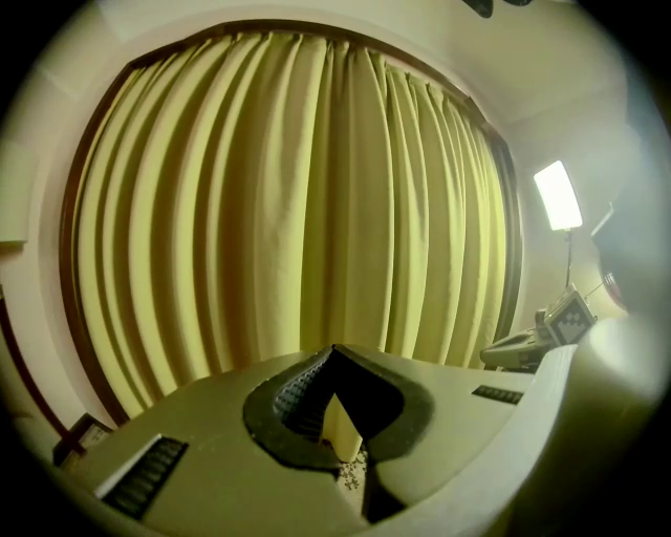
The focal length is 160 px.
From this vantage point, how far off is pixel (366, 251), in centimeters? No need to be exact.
Roughly 50 centimeters
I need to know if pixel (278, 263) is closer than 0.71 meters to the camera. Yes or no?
Yes
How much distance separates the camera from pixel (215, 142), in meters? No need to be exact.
Roughly 0.35 meters
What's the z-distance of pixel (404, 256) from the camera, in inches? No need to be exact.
Roughly 23 inches
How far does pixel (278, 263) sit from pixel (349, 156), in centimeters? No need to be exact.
Roughly 43 centimeters
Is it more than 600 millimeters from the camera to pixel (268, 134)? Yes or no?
No
